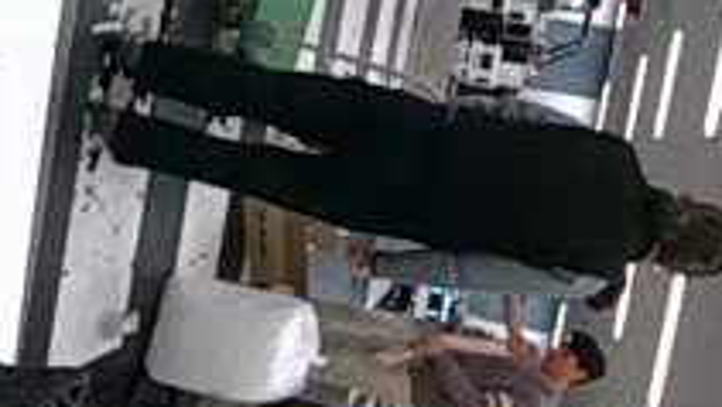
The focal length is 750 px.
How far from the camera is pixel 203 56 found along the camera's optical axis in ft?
6.966

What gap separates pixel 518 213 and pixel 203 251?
150.3cm

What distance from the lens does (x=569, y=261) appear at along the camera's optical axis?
1.938 m

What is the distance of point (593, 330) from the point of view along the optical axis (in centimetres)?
1045.7

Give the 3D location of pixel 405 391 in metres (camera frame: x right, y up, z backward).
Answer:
(0.202, -0.849, -3.431)

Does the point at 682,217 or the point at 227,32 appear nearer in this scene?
the point at 682,217

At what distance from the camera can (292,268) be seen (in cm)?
337.8

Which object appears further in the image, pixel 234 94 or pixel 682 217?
pixel 234 94

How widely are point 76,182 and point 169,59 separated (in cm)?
43.3

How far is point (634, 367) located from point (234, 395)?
5983 mm

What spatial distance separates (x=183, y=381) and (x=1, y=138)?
6.969 feet

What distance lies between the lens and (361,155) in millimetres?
2003

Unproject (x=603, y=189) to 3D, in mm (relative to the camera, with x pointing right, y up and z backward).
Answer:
(621, 38, -1897)

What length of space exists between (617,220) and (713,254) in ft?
0.882

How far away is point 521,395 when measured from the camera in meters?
3.458

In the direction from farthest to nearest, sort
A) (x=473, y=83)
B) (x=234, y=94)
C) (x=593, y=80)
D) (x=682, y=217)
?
(x=593, y=80) → (x=473, y=83) → (x=234, y=94) → (x=682, y=217)

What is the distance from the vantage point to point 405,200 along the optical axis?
1.975 m

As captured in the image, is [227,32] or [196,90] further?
[227,32]

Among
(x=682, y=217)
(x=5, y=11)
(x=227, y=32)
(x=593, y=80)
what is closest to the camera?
(x=5, y=11)

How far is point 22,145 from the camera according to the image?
59.8 centimetres

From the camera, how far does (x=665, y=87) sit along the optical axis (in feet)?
27.282

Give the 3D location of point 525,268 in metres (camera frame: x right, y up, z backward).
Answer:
(0.443, -0.173, -2.019)

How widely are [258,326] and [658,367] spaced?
510.1 cm
